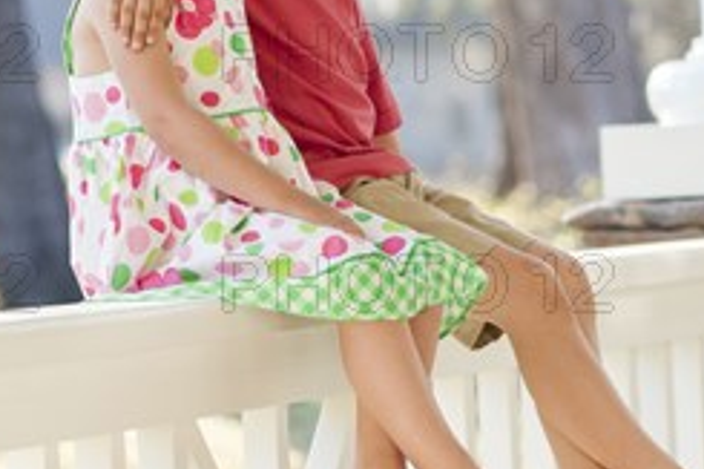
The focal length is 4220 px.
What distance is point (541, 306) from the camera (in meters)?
4.69

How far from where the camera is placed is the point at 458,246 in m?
4.71

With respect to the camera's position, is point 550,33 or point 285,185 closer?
point 285,185

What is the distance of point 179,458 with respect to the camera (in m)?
4.15

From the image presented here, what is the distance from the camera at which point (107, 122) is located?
4.38 metres

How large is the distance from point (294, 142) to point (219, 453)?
276 inches

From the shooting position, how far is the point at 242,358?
4.26m

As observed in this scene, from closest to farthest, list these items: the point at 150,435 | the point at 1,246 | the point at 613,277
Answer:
the point at 150,435, the point at 613,277, the point at 1,246

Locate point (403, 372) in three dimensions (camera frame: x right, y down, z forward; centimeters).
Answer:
(5, 14, 426)

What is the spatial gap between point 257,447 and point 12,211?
519 inches

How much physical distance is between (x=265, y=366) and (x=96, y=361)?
44 centimetres

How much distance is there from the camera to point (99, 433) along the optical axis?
393cm

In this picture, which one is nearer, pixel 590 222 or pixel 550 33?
pixel 590 222

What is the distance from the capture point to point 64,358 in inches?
151

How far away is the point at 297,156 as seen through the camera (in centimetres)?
460

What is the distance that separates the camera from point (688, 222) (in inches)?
259

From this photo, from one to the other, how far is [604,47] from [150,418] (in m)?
16.5

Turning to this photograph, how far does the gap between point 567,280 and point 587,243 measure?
1.99 m

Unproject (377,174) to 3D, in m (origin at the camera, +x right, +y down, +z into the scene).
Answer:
(0.03, -0.07, 4.93)

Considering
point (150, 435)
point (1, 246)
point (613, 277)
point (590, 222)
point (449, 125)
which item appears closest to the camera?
point (150, 435)

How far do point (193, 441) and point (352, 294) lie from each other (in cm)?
21

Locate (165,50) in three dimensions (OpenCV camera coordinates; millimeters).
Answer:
(-190, -187, 4306)
